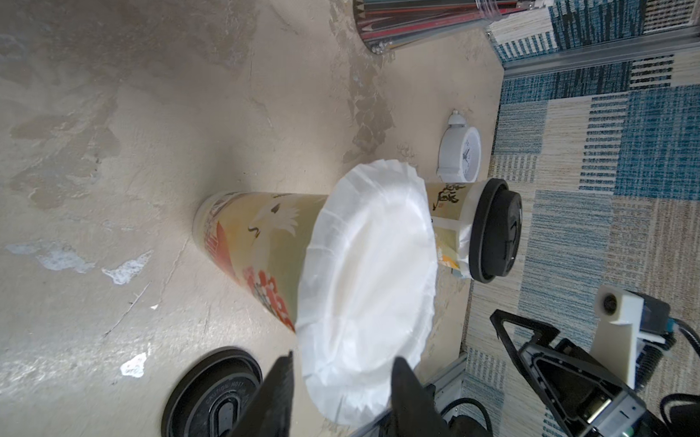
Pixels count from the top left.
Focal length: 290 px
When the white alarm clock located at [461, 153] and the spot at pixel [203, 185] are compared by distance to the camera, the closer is the spot at pixel [203, 185].
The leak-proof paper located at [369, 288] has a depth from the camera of 13cm.
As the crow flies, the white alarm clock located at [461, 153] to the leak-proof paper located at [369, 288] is 45cm.
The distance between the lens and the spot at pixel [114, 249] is 20cm.
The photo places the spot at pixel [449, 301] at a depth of 65cm.
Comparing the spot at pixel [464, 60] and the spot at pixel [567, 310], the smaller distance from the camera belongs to the spot at pixel [464, 60].
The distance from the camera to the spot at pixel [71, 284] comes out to 19cm.
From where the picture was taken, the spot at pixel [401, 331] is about 16cm away.
